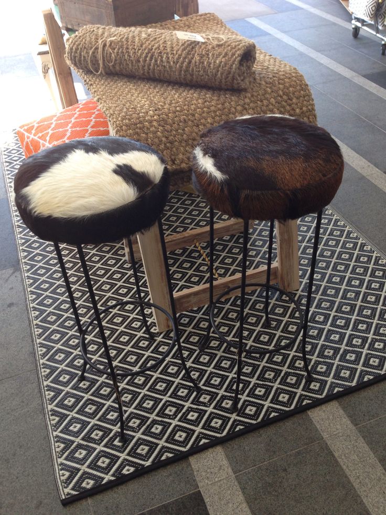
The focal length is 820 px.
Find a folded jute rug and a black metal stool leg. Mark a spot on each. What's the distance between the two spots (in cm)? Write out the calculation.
Folded jute rug: pixel (191, 103), depth ≈ 247.5 cm
Black metal stool leg: pixel (103, 339), depth ≈ 222.0 cm
Difference in the image plane ≈ 72.3 cm
Depth difference = 247.5 - 222.0 = 25.5 cm
Total distance = √(difference in the image plane² + depth difference²) = √(72.3² + 25.5²) = 76.7 cm
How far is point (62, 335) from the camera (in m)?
2.699
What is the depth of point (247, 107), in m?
2.490
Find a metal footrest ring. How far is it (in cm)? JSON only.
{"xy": [131, 372], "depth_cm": 234.8}
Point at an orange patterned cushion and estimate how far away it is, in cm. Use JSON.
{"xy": [64, 127], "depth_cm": 311.7}
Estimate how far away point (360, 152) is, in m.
3.607
